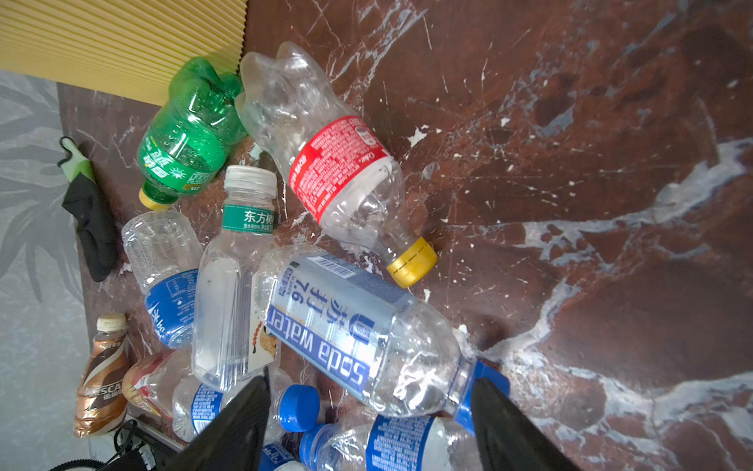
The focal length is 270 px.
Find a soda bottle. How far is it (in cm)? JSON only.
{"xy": [338, 167], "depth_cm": 14.3}
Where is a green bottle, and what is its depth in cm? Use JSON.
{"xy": [191, 136], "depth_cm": 21.8}
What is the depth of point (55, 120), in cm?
54.8
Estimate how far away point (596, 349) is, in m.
0.138
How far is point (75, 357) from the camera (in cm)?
56.5
